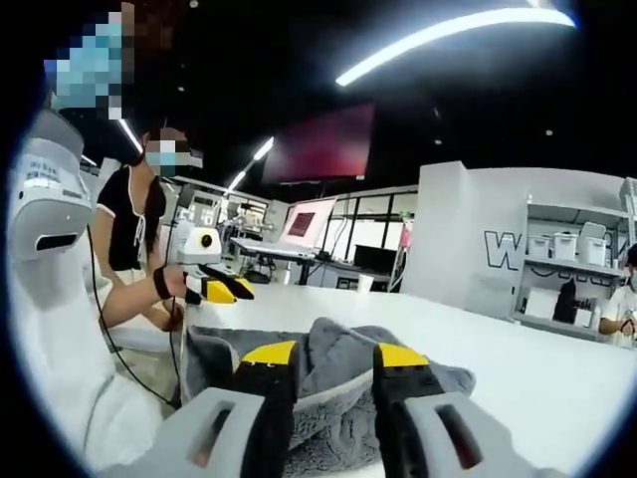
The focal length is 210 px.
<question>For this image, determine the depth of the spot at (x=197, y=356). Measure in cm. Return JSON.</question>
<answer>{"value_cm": 18.1}</answer>
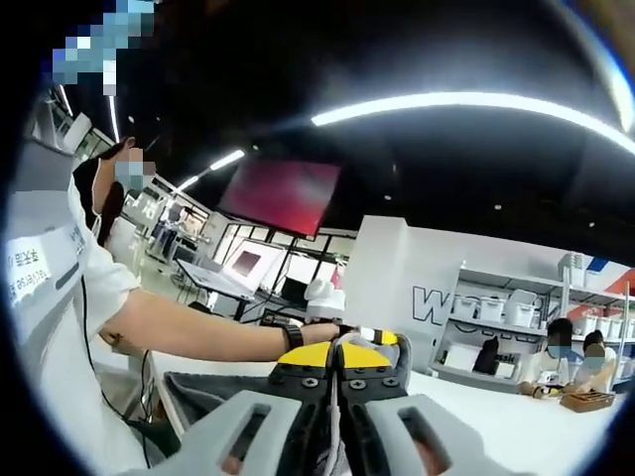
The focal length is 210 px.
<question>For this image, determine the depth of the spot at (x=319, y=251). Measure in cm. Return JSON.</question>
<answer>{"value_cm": 461.6}</answer>
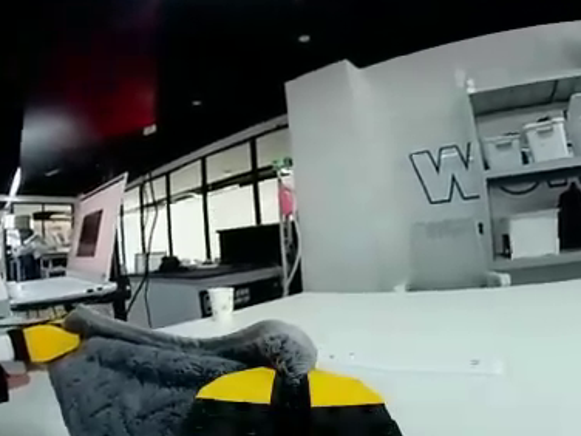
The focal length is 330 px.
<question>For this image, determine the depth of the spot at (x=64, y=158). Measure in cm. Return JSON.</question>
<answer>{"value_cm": 64.6}</answer>
